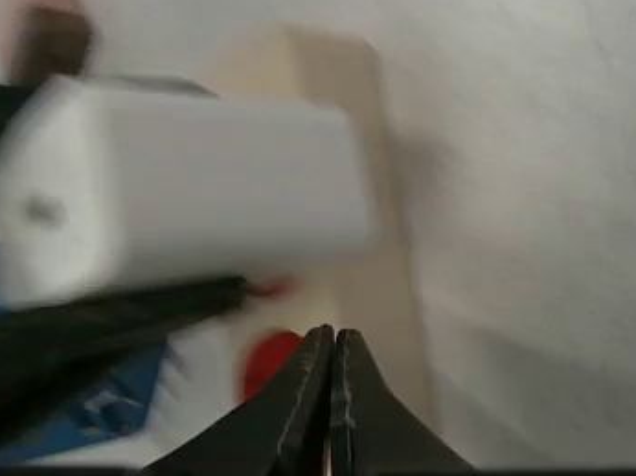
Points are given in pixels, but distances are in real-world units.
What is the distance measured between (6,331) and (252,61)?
0.090 meters

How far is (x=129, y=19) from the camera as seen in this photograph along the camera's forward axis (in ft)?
0.940

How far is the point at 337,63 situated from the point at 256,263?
0.230 ft

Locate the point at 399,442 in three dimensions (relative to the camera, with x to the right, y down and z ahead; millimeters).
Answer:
(10, 25, 86)

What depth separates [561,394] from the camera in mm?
153

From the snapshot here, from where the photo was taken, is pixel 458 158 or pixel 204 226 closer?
pixel 204 226

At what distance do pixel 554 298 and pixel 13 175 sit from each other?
111 millimetres

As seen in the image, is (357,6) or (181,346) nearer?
(357,6)

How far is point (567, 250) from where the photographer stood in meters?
0.151

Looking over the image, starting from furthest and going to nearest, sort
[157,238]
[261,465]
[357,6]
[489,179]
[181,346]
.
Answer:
[181,346] → [357,6] → [489,179] → [157,238] → [261,465]

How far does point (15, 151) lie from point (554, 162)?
107 mm

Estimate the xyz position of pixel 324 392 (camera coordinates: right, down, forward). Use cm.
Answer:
(0.1, 2.4, 11.1)

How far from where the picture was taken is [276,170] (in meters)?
0.127

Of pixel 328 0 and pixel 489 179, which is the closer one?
pixel 489 179

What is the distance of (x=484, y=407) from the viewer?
0.168 m

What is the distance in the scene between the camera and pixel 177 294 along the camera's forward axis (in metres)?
0.134

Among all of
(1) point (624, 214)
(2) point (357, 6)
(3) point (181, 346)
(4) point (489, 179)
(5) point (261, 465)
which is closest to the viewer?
(5) point (261, 465)

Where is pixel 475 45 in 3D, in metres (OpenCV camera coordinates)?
(0.037, -0.045, 0.167)

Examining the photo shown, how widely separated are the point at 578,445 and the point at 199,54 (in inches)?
6.93

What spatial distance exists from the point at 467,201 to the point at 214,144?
7.3 cm

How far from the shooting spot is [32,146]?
0.413ft

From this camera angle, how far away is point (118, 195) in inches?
4.29

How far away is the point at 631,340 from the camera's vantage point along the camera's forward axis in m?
0.141
